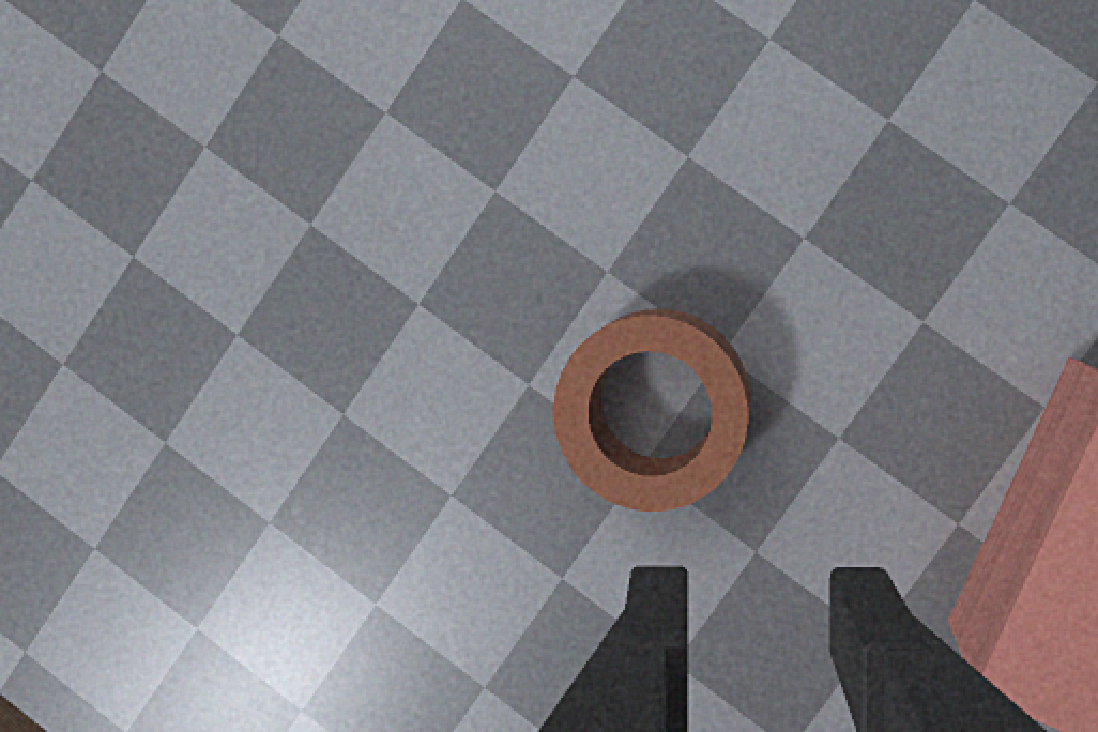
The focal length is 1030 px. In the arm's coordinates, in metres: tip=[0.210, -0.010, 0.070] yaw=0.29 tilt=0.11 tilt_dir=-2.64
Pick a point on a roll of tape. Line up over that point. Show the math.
Roll of tape: at (619, 461)
Spot straight below the gripper: (776, 414)
Offset right in the image ≈ -0.041 m
Offset up in the image ≈ -0.011 m
Image right, in the arm's axes = (cos(yaw), sin(yaw)) = (cos(0.29), sin(0.29)) = (0.958, 0.286)
Image up, in the arm's axes = (-sin(yaw), cos(yaw)) = (-0.286, 0.958)
Move = offset right × image right + offset up × image up = -0.041 × (0.958, 0.286) + (-0.011) × (-0.286, 0.958) = (-0.036, -0.022) m
New position = tip + move = (0.210, -0.010) + (-0.036, -0.022) = (0.174, -0.032) m
Length of the move = √((-0.036)² + (-0.022)²) = 0.042 m
Lined up already (within 0.02 m)? 0.042 ≥ 0.02, so no
